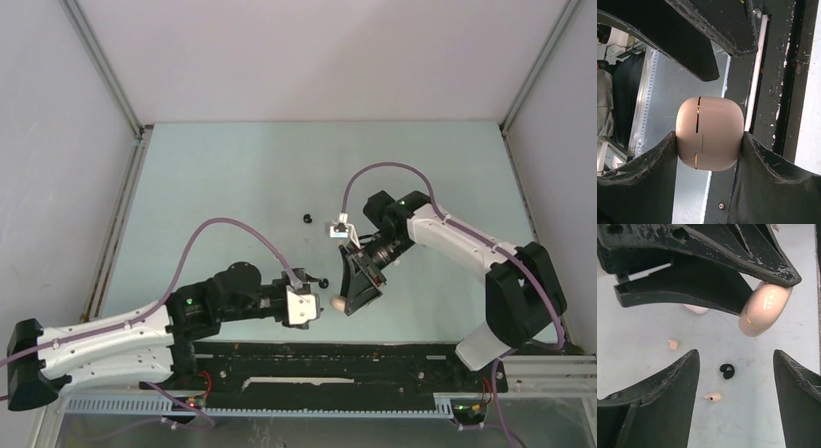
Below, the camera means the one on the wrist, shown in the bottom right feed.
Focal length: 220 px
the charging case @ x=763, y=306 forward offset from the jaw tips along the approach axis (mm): 17
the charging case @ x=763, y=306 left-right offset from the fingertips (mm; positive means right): 20
